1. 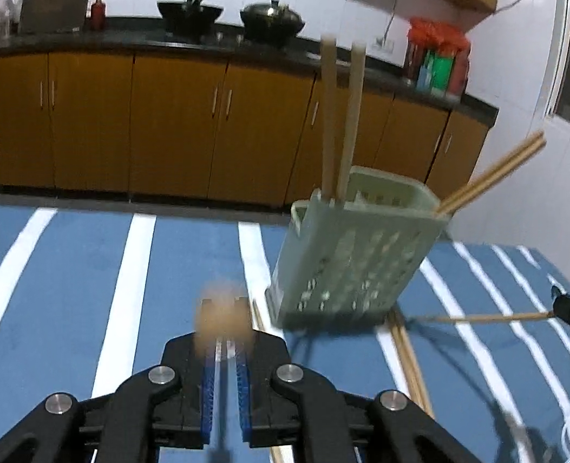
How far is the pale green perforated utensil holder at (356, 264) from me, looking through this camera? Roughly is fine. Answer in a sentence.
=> Along the camera's viewing axis, the pale green perforated utensil holder at (356, 264) is 28 centimetres out.
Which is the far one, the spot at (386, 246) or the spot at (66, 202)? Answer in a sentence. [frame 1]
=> Between the spot at (386, 246) and the spot at (66, 202), the object deeper in the scene is the spot at (66, 202).
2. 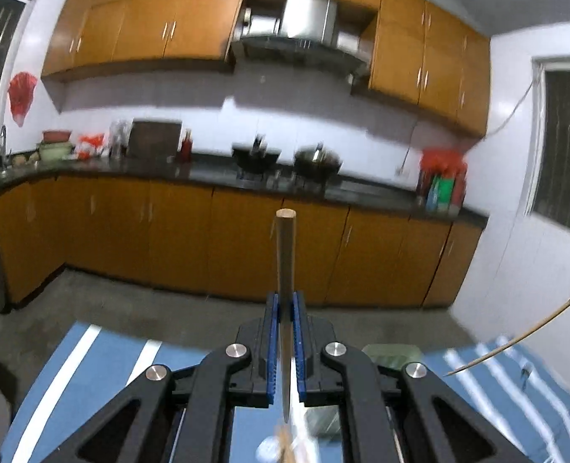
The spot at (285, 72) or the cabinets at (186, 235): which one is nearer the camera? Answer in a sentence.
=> Out of the spot at (285, 72) and the cabinets at (186, 235), closest to the camera is the cabinets at (186, 235).
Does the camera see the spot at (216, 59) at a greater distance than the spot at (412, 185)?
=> No
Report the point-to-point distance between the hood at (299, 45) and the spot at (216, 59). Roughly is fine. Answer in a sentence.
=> The distance separating the hood at (299, 45) and the spot at (216, 59) is roughly 51 centimetres.
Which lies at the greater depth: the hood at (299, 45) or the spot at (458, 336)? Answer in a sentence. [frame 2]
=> Seen from the camera, of the hood at (299, 45) and the spot at (458, 336) the further one is the spot at (458, 336).
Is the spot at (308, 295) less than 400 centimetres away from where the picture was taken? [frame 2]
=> Yes
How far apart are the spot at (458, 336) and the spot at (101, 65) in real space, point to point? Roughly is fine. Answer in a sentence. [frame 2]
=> Taking depth into account, the spot at (458, 336) and the spot at (101, 65) are 324 centimetres apart.
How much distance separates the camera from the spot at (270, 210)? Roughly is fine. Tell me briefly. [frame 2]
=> The depth at the spot at (270, 210) is 140 centimetres.
